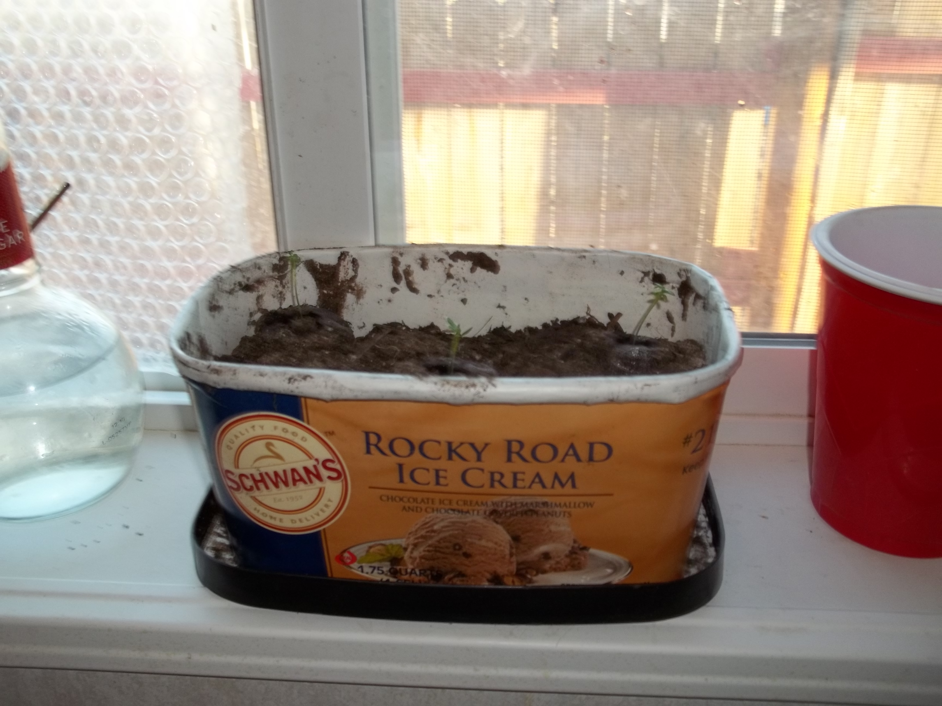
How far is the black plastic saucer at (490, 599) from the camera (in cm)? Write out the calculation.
Edge pixels: (194, 562), (722, 552)
Actual span ≈ 20.9 cm
Apparent span = √((722 - 194)² + (562 - 552)²) = 528 px
Focal length ≈ 900 px
Depth = focal length · actual span / apparent span = 900 · 20.9 / 528 = 35.6 cm
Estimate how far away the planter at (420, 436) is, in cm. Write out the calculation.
Edge pixels: (175, 363), (740, 363)
Actual span ≈ 21.0 cm
Apparent span = 740 - 175 = 565 px
Depth = focal length · actual span / apparent span = 900 · 21.0 / 565 = 33.5 cm
